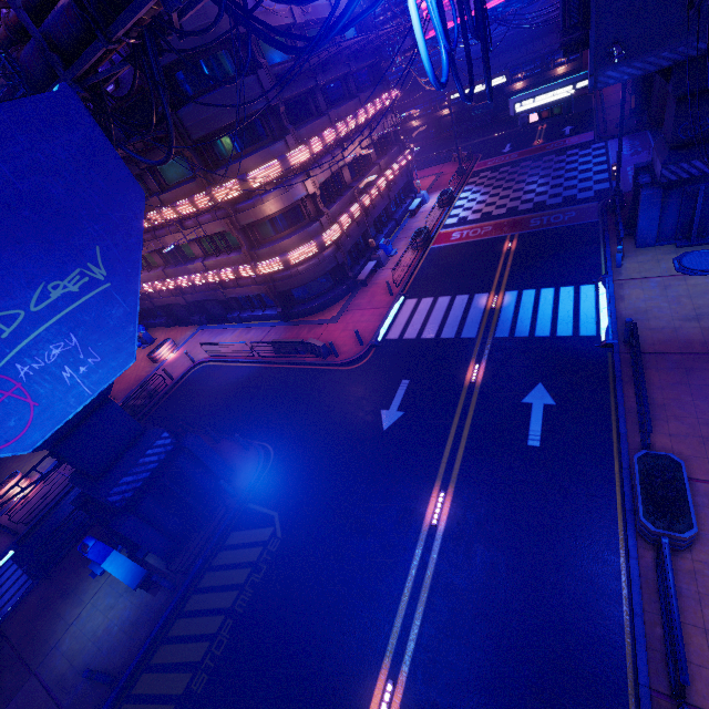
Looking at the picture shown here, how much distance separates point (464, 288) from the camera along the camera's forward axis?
67.9ft

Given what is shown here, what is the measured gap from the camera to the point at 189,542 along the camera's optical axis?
13867 mm

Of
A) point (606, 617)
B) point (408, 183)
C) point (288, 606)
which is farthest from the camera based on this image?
point (408, 183)

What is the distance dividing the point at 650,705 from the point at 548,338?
38.2 ft

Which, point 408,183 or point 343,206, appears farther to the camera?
point 408,183

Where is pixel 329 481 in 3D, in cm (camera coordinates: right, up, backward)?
(-98, -497, -1389)

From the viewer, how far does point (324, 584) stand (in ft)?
36.2

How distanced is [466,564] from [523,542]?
66.9 inches

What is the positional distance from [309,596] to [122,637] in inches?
268

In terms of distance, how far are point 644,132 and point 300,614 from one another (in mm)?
39668

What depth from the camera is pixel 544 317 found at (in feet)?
54.0

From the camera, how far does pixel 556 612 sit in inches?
338

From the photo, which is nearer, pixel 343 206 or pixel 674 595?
pixel 674 595

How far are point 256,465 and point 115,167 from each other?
11.9 meters

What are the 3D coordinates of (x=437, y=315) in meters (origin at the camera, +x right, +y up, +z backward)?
(4.58, 2.18, -19.69)

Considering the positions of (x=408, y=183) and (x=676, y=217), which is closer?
(x=676, y=217)

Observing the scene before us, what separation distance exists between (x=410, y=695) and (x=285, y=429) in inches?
427

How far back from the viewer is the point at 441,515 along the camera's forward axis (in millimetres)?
11320

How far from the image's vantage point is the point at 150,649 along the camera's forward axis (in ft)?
37.6

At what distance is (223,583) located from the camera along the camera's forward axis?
12.3m

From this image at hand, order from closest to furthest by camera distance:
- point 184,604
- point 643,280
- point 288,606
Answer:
point 288,606, point 184,604, point 643,280

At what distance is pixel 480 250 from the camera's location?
23.4m

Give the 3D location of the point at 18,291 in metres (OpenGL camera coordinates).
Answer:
(-7.61, 1.42, -8.02)
